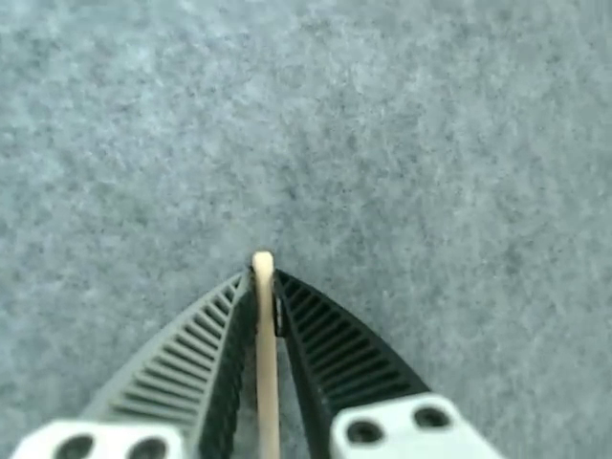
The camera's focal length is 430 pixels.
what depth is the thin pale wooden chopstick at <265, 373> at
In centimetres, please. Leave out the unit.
12
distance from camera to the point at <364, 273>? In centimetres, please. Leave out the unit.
13
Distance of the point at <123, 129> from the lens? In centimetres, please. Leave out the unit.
10
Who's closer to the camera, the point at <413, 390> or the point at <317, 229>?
point at <413, 390>
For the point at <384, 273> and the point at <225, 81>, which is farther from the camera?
point at <384, 273>
